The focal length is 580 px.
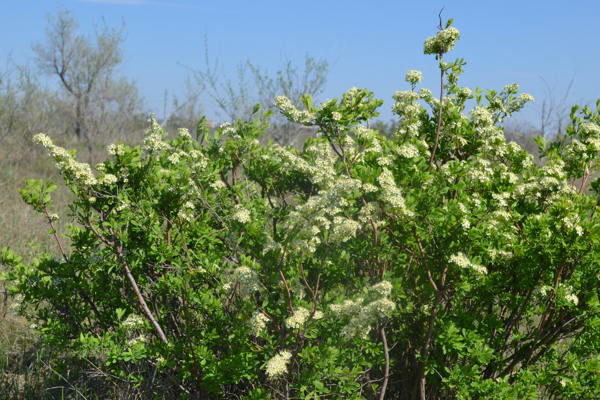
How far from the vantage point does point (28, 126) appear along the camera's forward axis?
14.7 meters

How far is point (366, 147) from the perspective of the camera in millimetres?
2752

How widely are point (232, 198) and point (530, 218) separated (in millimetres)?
1489

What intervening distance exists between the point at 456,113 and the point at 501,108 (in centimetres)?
35

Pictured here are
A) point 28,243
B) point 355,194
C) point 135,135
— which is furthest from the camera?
point 135,135

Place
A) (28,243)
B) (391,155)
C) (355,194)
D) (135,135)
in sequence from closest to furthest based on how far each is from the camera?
(355,194) → (391,155) → (28,243) → (135,135)

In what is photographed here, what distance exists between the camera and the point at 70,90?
19.9 metres

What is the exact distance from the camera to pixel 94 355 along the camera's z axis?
10.3 ft

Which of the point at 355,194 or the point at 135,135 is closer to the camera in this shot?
the point at 355,194

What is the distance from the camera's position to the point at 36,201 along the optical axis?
253cm

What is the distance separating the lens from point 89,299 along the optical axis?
300 cm

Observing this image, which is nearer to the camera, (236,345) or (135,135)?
(236,345)

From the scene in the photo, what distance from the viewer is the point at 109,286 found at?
9.79ft

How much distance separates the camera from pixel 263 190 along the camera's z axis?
3.24 meters

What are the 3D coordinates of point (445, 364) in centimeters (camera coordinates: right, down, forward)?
(70, 79, 275)

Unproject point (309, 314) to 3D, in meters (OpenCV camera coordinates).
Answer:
(0.04, 0.47, 2.37)

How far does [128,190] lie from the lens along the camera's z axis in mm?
2690

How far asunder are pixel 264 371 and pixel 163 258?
75 centimetres

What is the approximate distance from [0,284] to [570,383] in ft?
14.8

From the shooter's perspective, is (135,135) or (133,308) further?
(135,135)

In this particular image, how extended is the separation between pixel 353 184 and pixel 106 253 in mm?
1255

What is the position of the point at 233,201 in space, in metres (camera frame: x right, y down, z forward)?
(-0.34, 0.01, 3.00)

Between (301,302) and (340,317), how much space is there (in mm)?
192
